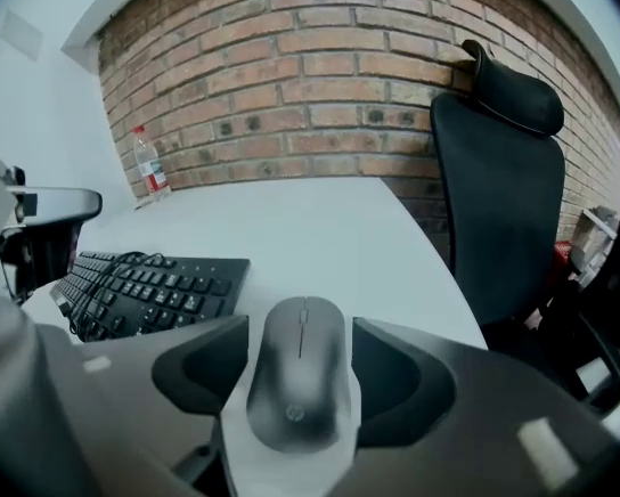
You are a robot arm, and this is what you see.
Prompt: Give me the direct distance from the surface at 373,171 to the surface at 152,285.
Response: Measured point to point, the surface at 373,171 and the surface at 152,285 are 48.0 centimeters apart.

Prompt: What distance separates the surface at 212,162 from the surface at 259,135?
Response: Measured in 3D, the distance from the surface at 212,162 to the surface at 259,135 is 16.2 centimeters.

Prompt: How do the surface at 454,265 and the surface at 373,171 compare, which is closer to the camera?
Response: In the depth comparison of the surface at 454,265 and the surface at 373,171, the closer one is the surface at 454,265.

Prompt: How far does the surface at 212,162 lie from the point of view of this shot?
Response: From the lens, the surface at 212,162 is about 40.8 centimeters away.

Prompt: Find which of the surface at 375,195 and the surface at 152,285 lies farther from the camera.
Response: Of the surface at 375,195 and the surface at 152,285, the more distant from the viewpoint is the surface at 375,195.

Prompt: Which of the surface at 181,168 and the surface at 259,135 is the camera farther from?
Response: Comparing the surface at 181,168 with the surface at 259,135, the object at greater depth is the surface at 181,168.

